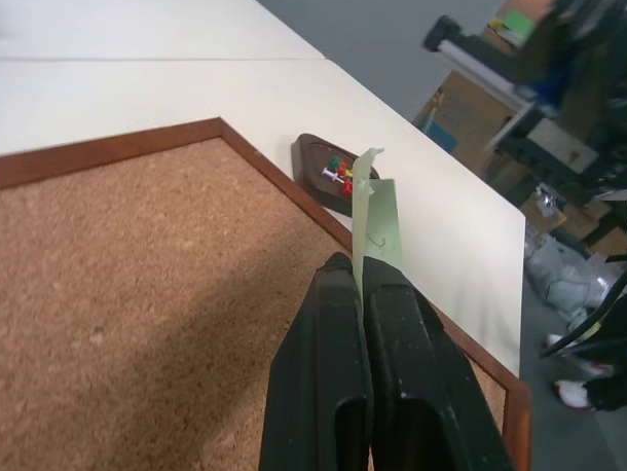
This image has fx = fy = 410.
From the look of it, the dark brown tray near [318, 167] is 343mm from the camera.
Between the surface at [167, 214] and the surface at [380, 253], the more distant from the lens is the surface at [167, 214].
The surface at [226, 299] lies at roughly 194mm from the camera.
Between the surface at [155, 190] and the surface at [267, 215], the nearer to the camera turns out to be the surface at [155, 190].
The straight-line distance between the surface at [426, 341] and the dark brown tray near [318, 167] is 289mm.
